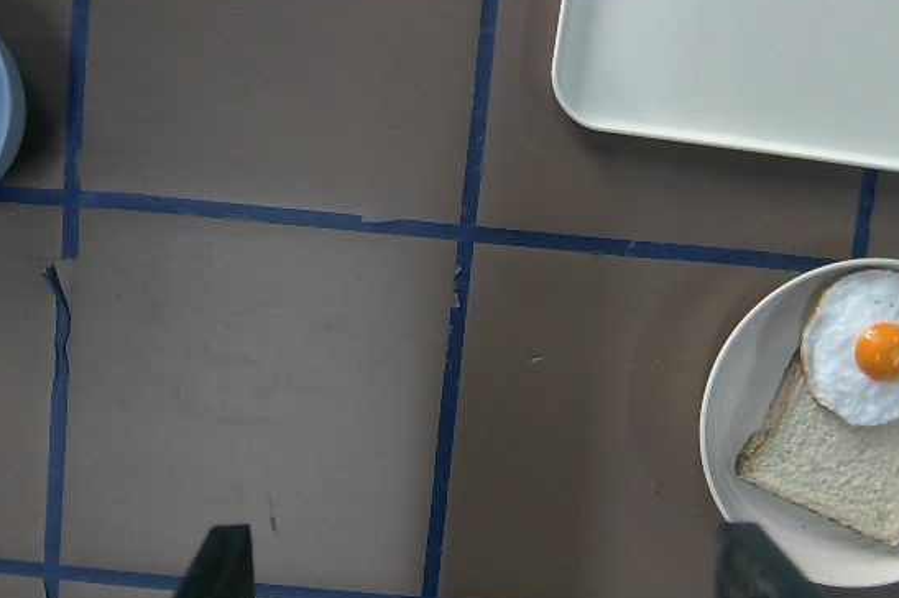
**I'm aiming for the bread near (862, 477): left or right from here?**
right

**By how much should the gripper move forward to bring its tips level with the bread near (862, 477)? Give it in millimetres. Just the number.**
291

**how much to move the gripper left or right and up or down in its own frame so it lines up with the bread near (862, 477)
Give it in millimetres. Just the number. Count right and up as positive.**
(253, -100)

